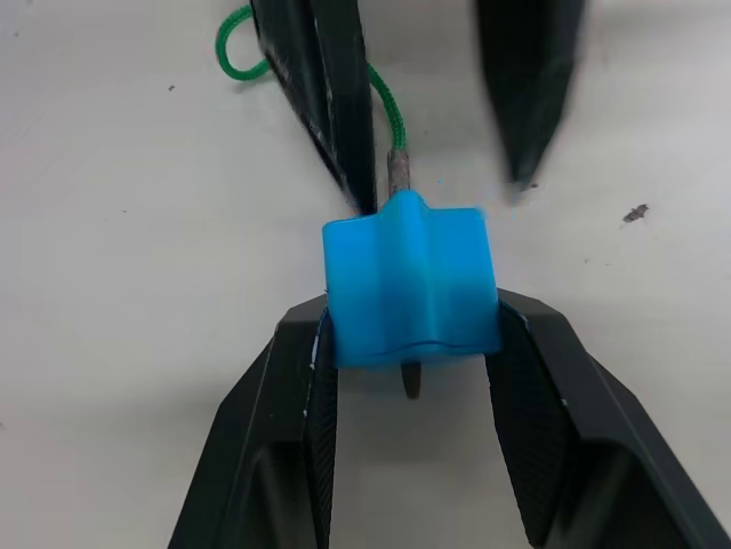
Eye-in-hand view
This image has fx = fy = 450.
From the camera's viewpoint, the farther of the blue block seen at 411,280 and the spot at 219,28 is the spot at 219,28.
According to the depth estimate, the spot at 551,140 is 93 millimeters from the camera.
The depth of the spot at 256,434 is 60 millimeters.
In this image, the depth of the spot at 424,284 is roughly 77 millimeters.
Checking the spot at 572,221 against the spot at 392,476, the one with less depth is the spot at 392,476.
